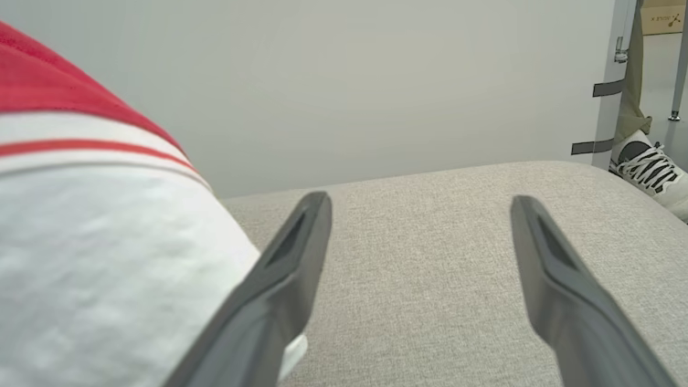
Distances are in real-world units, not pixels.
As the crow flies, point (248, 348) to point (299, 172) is 24.5 in.
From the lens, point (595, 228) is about 14.1 in away.
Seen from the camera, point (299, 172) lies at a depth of 27.2 in.
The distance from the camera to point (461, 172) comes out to 19.2 in.
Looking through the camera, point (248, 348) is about 2.9 in away.
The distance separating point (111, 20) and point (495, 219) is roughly 21.2 in.
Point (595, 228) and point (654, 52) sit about 90.4 in from each other.
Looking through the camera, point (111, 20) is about 23.5 in away.
